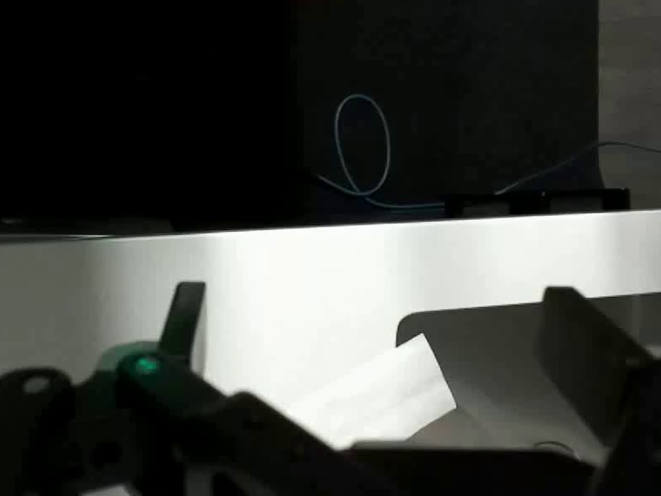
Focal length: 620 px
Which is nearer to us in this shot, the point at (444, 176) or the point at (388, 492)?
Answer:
point at (388, 492)
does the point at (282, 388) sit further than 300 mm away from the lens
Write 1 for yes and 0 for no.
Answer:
1
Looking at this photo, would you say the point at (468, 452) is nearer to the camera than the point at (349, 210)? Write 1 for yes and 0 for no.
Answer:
1
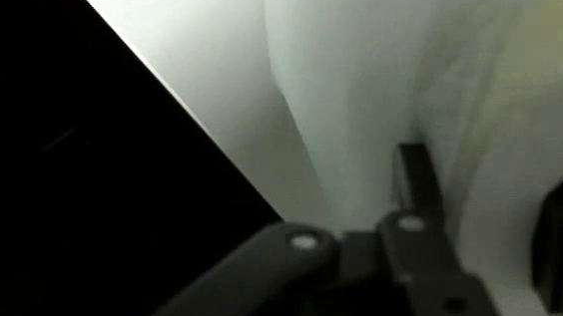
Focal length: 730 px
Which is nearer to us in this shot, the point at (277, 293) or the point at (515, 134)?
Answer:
point at (277, 293)
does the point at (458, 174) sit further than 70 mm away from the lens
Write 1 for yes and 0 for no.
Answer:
1
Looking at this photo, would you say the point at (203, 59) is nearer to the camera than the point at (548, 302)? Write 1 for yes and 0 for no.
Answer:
0
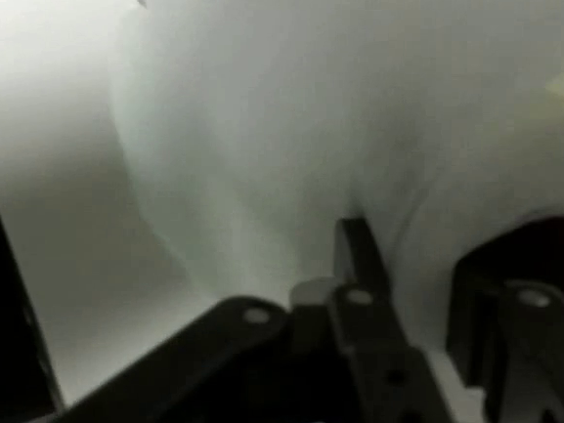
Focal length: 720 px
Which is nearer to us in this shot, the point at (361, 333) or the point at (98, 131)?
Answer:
point at (361, 333)
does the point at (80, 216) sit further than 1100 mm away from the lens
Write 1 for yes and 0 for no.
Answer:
0
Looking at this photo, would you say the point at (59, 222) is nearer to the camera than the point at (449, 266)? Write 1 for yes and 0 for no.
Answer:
0
